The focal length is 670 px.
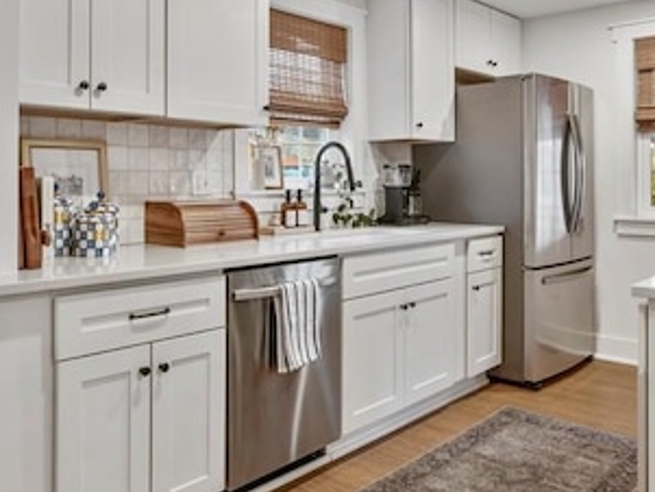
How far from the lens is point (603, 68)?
4607 mm

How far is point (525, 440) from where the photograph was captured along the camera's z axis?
10.7 ft

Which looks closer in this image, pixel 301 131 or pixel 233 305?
pixel 233 305

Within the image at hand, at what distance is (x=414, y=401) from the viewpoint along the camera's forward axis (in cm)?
337

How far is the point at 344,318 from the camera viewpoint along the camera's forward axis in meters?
2.92

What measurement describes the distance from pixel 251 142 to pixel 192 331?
4.66 ft

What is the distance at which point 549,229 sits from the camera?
4080 millimetres

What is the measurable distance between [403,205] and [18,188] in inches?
102

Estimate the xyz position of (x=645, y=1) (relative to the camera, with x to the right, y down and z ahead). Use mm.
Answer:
(2084, -1620, 4403)

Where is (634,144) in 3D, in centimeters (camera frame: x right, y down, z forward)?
(204, -69, 455)

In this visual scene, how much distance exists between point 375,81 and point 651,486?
2.74 meters

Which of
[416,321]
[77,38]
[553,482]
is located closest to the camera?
[77,38]

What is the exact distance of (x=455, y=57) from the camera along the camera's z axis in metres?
4.23

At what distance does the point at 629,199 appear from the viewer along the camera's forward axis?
461cm

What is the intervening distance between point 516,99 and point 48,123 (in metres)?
2.63

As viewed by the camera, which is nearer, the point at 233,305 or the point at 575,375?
the point at 233,305

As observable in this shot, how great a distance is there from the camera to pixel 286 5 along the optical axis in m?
3.50

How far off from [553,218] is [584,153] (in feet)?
1.91

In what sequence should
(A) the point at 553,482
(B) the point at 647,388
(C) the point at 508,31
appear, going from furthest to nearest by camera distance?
1. (C) the point at 508,31
2. (A) the point at 553,482
3. (B) the point at 647,388

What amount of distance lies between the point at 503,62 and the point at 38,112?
3377 mm

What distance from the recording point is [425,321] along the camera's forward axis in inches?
135

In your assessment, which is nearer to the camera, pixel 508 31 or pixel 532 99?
pixel 532 99

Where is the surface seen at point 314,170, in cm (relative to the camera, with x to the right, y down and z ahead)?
(-8, -43, 380)
